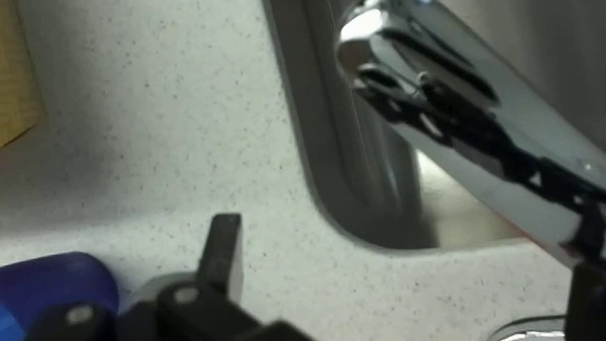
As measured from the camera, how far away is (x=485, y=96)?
125mm

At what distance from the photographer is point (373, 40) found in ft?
0.409

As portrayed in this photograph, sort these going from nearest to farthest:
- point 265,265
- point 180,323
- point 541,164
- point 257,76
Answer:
point 180,323, point 541,164, point 257,76, point 265,265

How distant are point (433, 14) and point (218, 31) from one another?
183 mm

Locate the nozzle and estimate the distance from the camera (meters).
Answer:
(518, 144), 0.127 meters

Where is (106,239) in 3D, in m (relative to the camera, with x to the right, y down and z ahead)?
(-0.111, 0.039, 0.340)

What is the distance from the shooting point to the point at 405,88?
0.126m

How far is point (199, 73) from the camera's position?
0.981 ft

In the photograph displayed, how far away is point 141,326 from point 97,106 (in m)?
0.232

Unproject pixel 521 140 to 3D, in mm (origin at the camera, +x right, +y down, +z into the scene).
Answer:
(45, -6, 127)

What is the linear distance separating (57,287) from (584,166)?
0.847ft

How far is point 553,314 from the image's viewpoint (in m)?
0.273

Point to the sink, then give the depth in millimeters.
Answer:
(581, 47), 380 millimeters

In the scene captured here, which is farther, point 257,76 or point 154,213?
point 154,213

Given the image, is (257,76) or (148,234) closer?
(257,76)

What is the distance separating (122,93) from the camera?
12.41 inches

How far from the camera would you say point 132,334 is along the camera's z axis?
112 millimetres

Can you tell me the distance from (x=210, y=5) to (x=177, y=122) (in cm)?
6.1

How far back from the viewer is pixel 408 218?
39.4 centimetres
